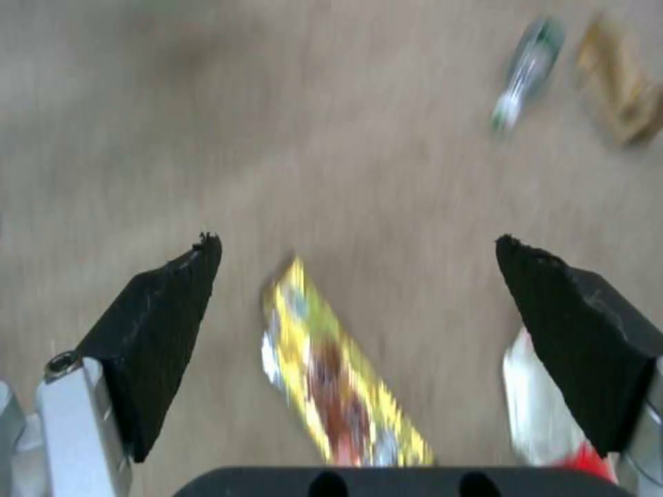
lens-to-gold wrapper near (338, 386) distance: 328 mm
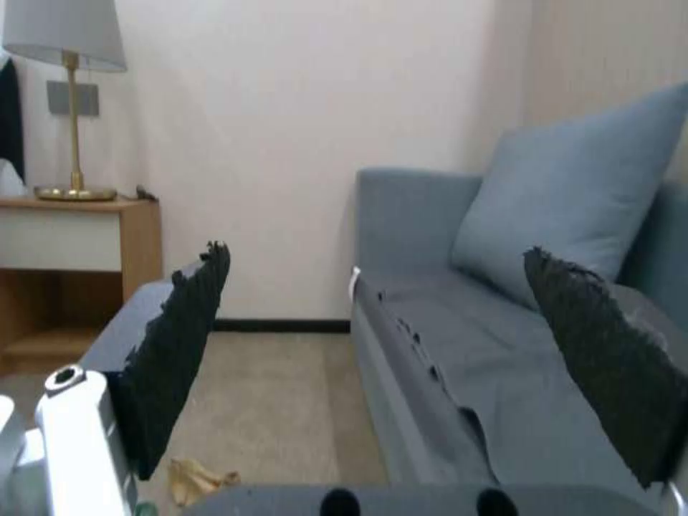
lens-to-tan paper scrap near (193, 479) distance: 759 mm
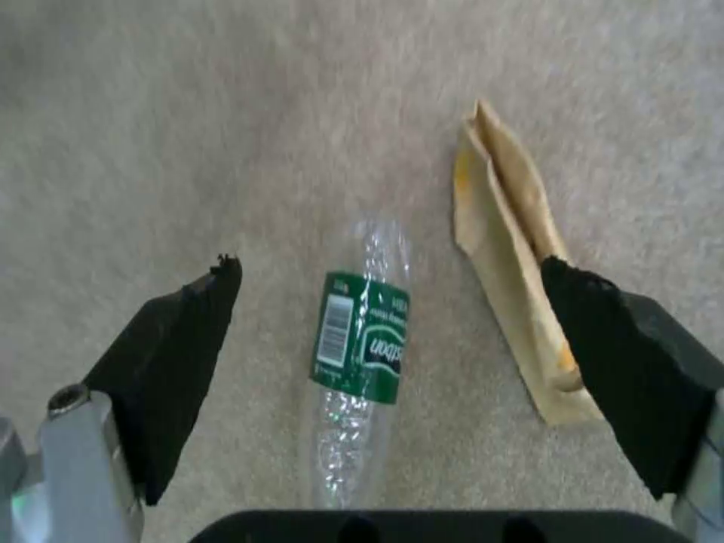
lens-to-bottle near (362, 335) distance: 216 mm
